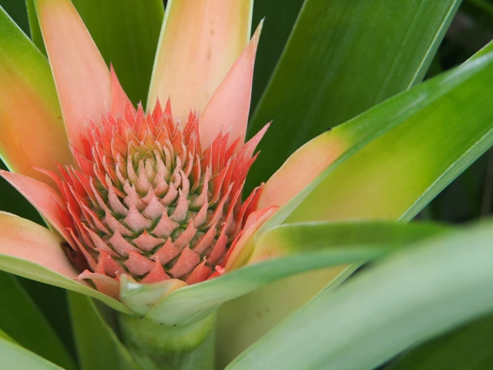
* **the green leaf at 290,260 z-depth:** 22.0 cm
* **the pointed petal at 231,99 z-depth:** 31.6 cm
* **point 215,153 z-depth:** 30.8 cm
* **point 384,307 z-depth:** 21.8 cm
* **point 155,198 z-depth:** 28.4 cm
